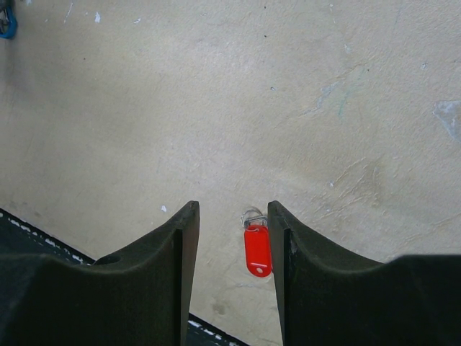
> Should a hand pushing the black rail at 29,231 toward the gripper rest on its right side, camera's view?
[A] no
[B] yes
[A]
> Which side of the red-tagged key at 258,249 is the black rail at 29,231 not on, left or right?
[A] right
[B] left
[A]
